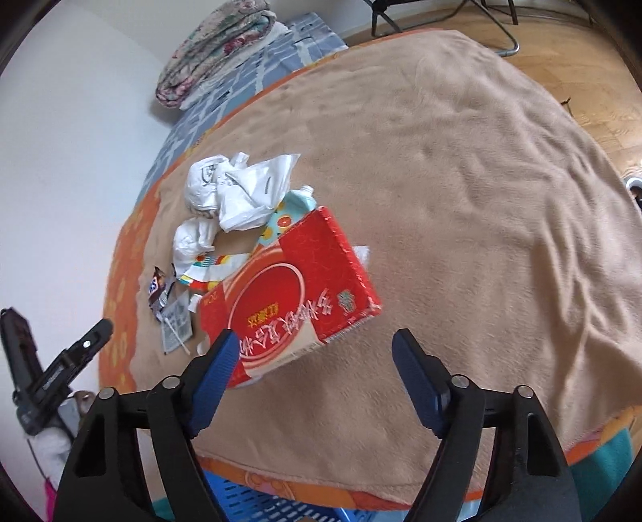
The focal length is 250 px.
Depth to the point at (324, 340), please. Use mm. approx. 137 mm
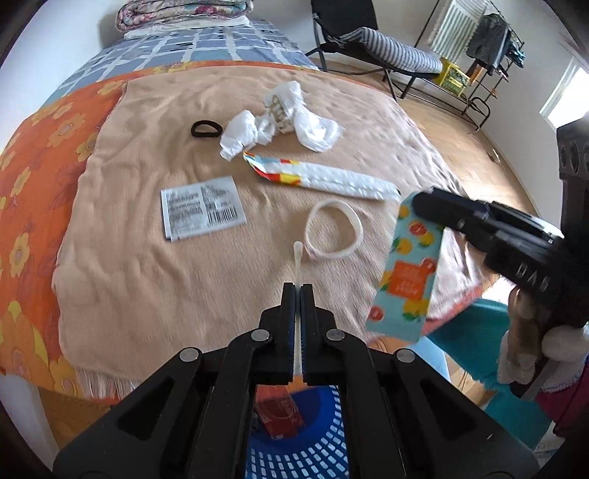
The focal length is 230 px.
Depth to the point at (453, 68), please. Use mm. approx. 1210 mm
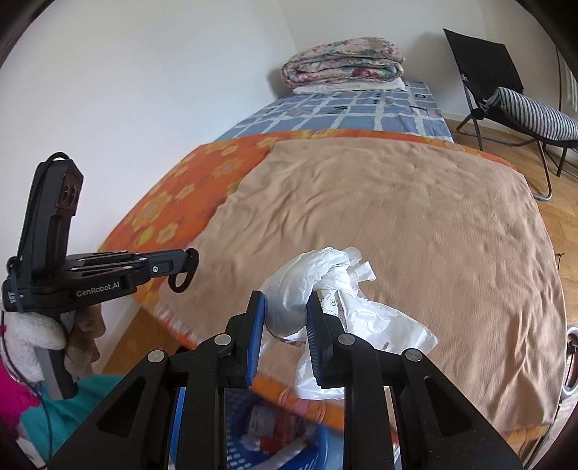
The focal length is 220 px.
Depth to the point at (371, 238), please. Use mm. approx. 288 mm
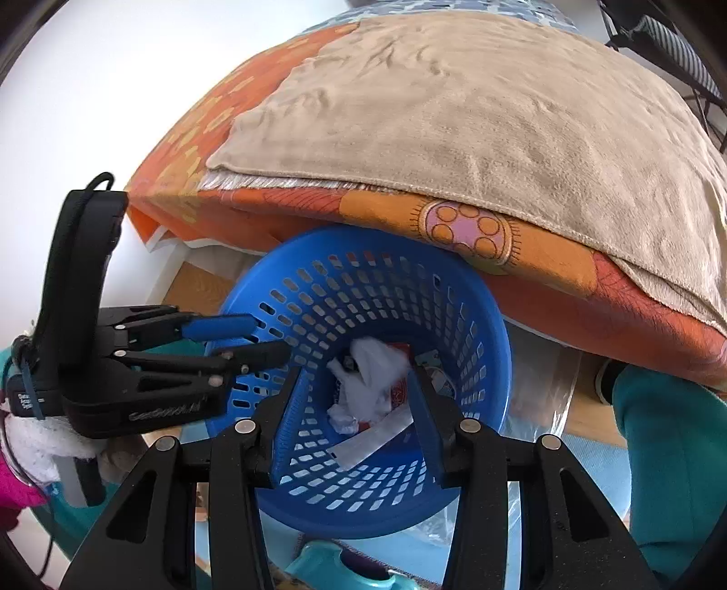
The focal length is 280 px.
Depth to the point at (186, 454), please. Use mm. approx. 64 mm
